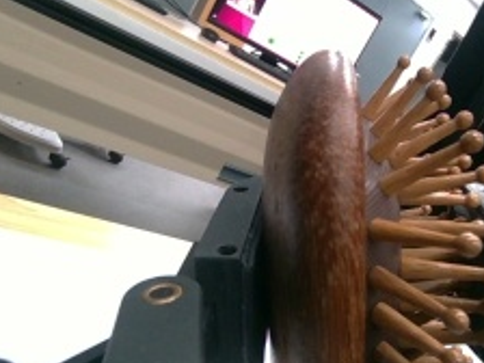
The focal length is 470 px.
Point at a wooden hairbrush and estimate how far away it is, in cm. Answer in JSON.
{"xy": [340, 357], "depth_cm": 7.4}
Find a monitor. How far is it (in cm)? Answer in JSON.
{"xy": [284, 11], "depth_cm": 179.0}
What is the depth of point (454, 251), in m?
0.087
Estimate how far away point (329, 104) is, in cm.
8.2
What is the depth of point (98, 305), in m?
0.368
